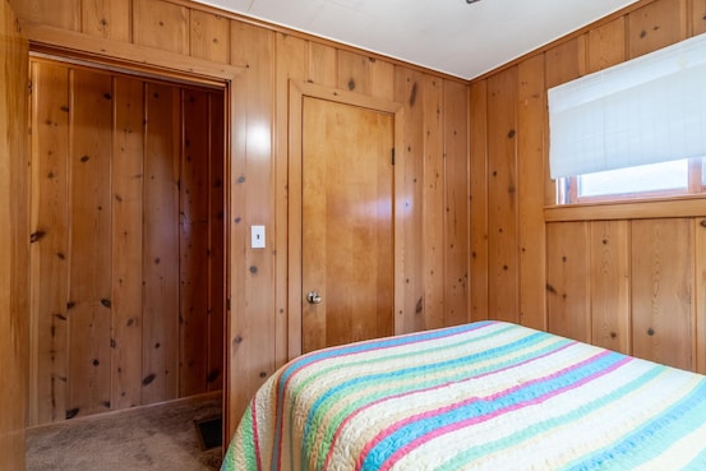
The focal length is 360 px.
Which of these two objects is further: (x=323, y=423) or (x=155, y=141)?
(x=155, y=141)

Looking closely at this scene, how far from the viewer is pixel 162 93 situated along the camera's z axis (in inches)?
108

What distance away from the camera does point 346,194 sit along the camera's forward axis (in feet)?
7.37

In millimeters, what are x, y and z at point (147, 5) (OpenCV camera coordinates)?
(-969, -1085, 1709)

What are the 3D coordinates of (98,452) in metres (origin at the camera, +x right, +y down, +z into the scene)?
(-1.47, 1.26, 2.13)

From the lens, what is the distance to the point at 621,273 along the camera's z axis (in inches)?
74.3

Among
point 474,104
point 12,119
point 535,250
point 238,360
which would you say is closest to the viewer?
point 12,119

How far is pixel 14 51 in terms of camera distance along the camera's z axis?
1.28 metres

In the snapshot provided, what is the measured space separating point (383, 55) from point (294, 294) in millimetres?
1606

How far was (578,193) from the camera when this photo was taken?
84.3 inches

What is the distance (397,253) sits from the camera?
2414 mm

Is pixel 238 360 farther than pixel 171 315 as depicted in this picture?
No

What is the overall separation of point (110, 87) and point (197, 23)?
1.20 m

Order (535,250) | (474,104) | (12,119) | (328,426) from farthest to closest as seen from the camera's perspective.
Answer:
1. (474,104)
2. (535,250)
3. (12,119)
4. (328,426)

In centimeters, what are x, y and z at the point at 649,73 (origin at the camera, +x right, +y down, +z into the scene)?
(143, -79, 174)

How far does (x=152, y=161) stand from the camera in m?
2.71

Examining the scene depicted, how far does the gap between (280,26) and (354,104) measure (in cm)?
59

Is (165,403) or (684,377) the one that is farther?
(165,403)

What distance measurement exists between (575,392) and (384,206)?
1503 mm

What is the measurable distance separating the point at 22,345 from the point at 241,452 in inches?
37.1

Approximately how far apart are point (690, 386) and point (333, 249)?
1.64 metres

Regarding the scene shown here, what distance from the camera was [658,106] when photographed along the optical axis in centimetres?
172

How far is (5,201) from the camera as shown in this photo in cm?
120
